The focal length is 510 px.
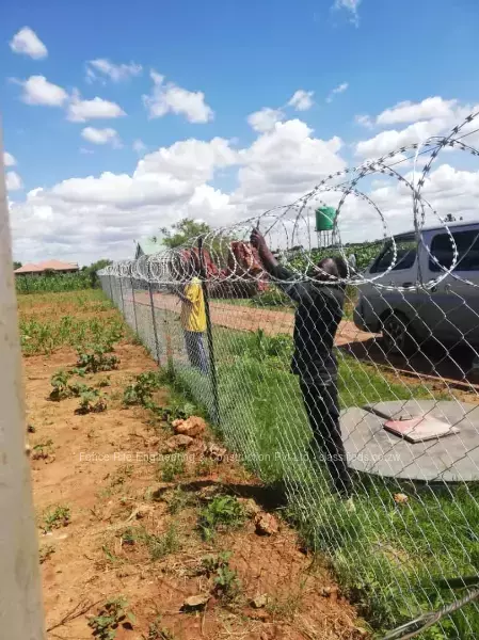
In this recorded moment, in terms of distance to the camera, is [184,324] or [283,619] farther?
[184,324]

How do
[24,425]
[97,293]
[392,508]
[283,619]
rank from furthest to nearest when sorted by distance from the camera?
[97,293] → [392,508] → [283,619] → [24,425]

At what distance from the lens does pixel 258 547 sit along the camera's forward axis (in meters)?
3.17

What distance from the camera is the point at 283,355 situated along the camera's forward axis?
785 cm

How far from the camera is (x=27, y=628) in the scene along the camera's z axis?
96 cm

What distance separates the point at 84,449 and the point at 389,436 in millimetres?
3104

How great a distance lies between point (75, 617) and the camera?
108 inches

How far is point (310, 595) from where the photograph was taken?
2.71 metres

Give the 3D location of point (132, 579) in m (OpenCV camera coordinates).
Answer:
(-0.63, 1.54, 3.00)

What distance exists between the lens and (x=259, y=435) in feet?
15.1

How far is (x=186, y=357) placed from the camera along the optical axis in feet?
22.8

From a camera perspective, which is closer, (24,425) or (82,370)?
(24,425)

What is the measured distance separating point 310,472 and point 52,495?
2.19m

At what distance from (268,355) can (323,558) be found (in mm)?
5242

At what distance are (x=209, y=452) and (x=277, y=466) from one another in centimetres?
81

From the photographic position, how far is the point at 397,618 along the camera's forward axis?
8.03 ft

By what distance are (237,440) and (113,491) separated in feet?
3.80

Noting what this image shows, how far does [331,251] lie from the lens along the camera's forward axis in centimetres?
318

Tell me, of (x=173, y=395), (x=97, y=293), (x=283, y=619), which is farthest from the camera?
(x=97, y=293)

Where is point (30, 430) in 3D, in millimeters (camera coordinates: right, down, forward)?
(-2478, 1309, 5996)

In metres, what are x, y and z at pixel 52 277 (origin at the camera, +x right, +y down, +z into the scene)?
(-20.92, -4.72, 56.69)

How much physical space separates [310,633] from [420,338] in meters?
6.25
